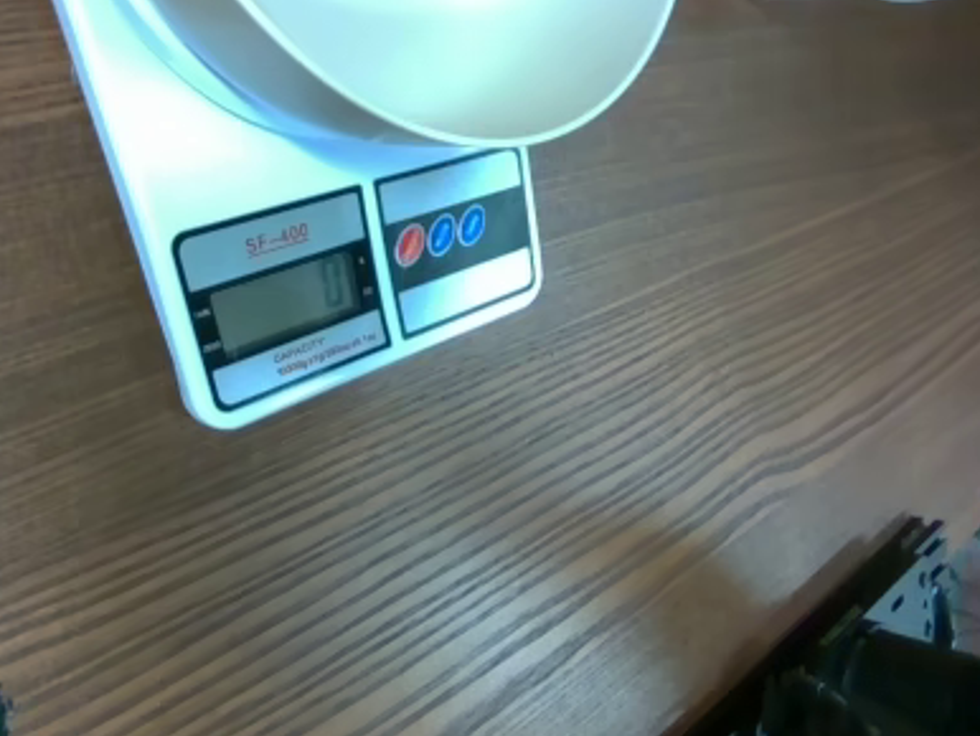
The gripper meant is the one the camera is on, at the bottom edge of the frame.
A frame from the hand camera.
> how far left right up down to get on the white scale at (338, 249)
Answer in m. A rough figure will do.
0.02 m left; 0.00 m up
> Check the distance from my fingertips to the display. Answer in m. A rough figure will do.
0.18 m
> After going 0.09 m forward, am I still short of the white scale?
yes
